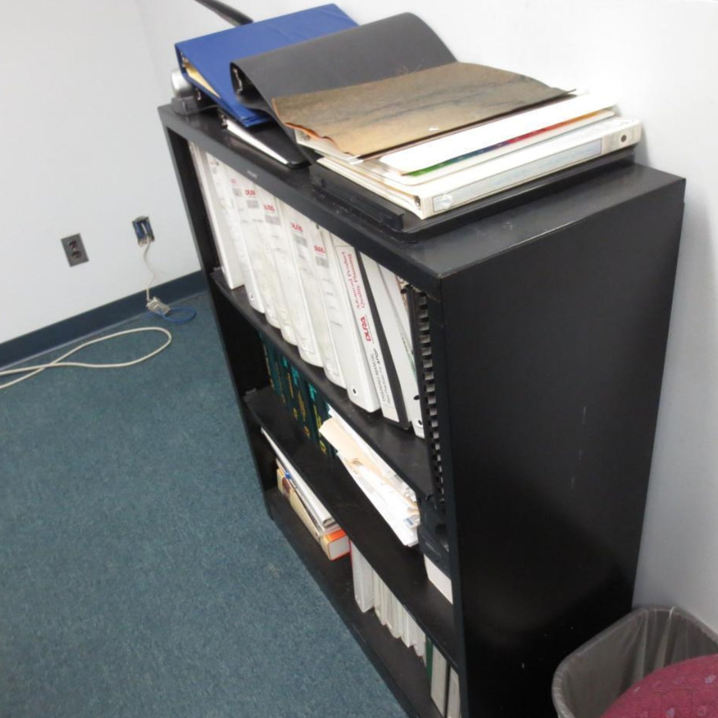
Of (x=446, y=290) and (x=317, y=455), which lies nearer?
(x=446, y=290)

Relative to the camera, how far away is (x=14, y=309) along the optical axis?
234cm

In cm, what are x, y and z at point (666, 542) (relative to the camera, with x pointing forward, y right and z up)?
(92, 41, -25)

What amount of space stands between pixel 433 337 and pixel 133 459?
1.52 meters

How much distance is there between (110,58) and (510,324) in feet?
6.73

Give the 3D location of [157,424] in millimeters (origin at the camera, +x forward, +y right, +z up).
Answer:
(2022, -600, -194)

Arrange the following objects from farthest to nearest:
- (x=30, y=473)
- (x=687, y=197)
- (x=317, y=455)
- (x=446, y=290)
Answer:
(x=30, y=473)
(x=317, y=455)
(x=687, y=197)
(x=446, y=290)

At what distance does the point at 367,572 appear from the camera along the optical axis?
4.22 feet

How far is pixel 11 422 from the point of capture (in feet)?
7.00

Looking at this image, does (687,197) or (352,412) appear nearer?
(687,197)

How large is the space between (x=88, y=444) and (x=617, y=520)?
1.59 meters

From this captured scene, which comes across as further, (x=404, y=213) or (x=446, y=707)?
(x=446, y=707)

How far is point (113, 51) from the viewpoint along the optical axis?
2179mm

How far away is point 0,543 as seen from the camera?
5.65ft

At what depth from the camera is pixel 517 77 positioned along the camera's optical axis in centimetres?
77

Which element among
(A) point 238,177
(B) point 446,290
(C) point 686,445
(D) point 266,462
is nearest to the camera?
(B) point 446,290

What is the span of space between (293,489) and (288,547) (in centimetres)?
19

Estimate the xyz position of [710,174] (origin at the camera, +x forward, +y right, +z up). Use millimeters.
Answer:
(650, 335, 176)

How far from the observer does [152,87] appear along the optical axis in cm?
229

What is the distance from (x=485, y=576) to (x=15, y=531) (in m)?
1.44

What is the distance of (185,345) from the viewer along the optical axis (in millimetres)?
2354

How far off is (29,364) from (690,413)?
2236mm

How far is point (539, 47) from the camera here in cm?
77
